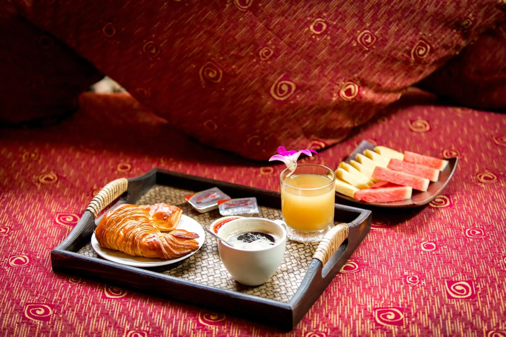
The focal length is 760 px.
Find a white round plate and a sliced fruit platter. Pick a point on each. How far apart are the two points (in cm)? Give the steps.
White round plate: at (152, 260), depth ≈ 107.4 cm
Sliced fruit platter: at (392, 177), depth ≈ 127.6 cm
Difference in the image plane ≈ 39.6 cm
Depth difference = 127.6 − 107.4 = 20.2 cm
Distance = √(difference in the image plane² + depth difference²) = √(39.6² + 20.2²) = 44.5 cm
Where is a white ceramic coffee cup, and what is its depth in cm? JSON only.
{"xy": [252, 258], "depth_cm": 100.4}
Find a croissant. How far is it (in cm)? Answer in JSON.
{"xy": [141, 234], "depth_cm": 107.8}
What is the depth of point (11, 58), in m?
1.460
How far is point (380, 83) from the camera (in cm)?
140.8
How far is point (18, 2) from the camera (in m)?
1.377
